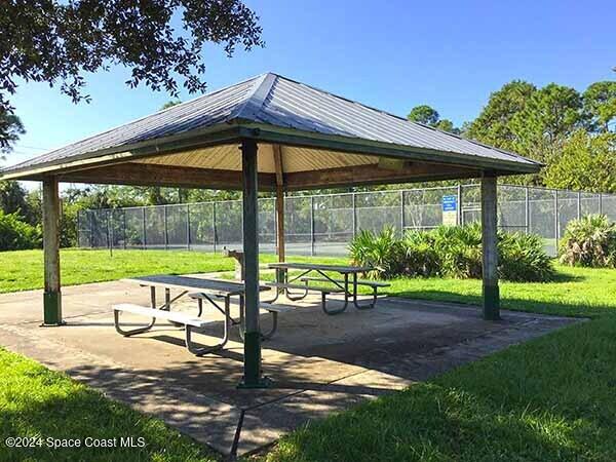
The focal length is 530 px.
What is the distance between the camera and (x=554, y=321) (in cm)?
775

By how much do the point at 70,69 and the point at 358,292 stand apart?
6.91 m

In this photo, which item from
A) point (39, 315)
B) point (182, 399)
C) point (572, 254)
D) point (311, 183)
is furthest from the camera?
point (572, 254)

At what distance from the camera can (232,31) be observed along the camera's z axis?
23.1ft

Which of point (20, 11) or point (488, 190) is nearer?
point (20, 11)

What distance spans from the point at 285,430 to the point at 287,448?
1.15 ft

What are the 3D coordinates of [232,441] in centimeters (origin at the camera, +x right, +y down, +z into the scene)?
(-53, 147, 373)

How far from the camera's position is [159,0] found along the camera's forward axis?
652 centimetres

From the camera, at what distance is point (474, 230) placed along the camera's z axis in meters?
13.5

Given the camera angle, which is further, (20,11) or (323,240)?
(323,240)

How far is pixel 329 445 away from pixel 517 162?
18.2 feet

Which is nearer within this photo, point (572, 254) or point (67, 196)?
point (572, 254)

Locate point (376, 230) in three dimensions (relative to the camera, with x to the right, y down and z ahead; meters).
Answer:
(2.44, -0.02, 19.06)

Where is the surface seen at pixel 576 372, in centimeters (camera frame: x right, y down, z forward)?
(255, 134, 507)

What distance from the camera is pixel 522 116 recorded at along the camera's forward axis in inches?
1624

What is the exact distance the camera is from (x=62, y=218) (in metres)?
35.0

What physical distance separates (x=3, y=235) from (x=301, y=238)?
19383 millimetres

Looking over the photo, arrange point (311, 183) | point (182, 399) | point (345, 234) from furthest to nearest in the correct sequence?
point (345, 234), point (311, 183), point (182, 399)

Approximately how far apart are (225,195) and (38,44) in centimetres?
3398

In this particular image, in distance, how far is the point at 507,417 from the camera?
4.03 meters

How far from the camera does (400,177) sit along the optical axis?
9070 millimetres

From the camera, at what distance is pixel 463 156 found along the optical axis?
6.75 metres

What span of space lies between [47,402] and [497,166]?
242 inches
